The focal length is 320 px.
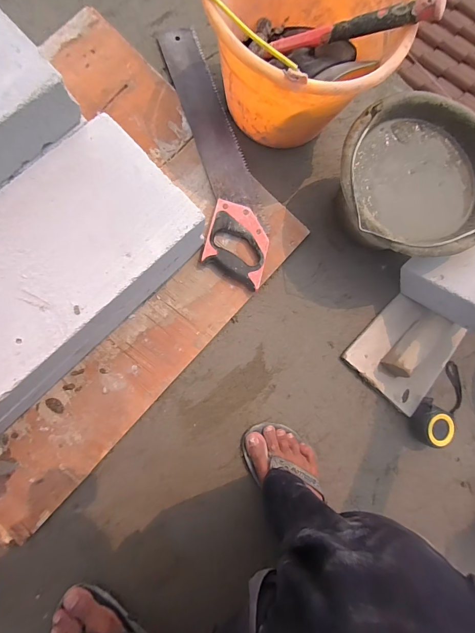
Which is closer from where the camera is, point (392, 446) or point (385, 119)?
point (385, 119)

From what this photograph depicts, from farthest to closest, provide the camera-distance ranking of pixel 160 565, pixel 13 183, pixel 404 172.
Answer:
pixel 160 565 > pixel 404 172 > pixel 13 183

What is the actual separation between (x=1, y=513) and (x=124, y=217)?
50.2 centimetres

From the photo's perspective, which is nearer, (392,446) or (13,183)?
(13,183)

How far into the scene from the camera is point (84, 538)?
53.3 centimetres

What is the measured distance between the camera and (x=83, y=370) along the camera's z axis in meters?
0.550

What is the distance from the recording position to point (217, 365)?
58.4 centimetres

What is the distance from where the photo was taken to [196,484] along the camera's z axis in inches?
22.32

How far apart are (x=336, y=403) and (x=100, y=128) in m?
0.582

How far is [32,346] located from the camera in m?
0.404

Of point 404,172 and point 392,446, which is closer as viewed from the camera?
point 404,172

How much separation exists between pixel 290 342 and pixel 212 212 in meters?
0.279

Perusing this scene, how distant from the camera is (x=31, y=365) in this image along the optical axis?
40.1 cm

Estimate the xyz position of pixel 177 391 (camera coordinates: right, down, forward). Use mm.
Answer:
(-107, 134, 575)

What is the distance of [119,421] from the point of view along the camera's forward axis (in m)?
0.550

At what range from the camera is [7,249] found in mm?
408

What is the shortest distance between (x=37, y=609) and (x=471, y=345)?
34.69 inches

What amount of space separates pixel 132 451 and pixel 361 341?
0.453 m

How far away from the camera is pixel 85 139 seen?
426 millimetres

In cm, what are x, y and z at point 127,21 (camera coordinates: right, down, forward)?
(-20.9, -55.9, 59.9)

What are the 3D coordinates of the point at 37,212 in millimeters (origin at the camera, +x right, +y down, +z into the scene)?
(-256, -133, 411)

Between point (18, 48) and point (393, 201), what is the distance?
20.38 inches

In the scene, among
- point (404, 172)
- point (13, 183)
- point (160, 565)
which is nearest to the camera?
point (13, 183)
